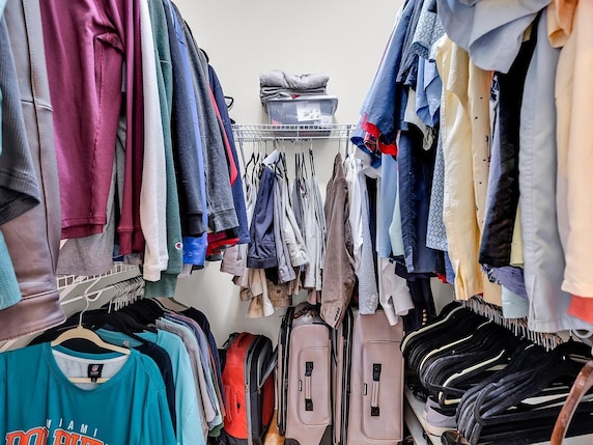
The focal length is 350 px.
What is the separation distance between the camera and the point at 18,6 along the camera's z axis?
0.56 meters

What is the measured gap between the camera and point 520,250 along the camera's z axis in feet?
1.90

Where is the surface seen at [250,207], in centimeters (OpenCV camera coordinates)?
(-23, -7, 175)

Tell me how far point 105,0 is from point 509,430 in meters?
1.42

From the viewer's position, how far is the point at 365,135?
119 centimetres

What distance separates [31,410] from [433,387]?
126 cm

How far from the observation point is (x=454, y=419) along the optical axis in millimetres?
1189

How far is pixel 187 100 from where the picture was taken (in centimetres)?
90

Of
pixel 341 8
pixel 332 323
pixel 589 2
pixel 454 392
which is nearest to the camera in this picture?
pixel 589 2

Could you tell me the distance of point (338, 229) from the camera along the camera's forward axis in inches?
66.5

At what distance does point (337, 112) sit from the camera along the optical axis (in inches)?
80.5

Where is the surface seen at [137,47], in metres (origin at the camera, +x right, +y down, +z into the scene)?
(-0.36, -0.40, 0.81)

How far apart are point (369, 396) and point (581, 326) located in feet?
4.44

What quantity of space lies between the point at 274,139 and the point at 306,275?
31.2 inches

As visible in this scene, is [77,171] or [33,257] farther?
[77,171]

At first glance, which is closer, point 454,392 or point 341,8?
point 454,392

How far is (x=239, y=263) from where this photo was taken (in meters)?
1.52

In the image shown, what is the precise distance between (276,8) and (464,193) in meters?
1.85

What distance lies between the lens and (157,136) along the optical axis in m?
0.78

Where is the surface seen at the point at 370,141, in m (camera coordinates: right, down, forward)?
(0.25, -0.27, 1.19)

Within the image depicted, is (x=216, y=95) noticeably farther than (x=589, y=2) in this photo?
Yes

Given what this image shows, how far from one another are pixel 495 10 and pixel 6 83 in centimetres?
73

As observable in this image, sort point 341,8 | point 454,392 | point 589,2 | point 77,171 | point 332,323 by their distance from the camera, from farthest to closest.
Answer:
point 341,8 → point 332,323 → point 454,392 → point 77,171 → point 589,2
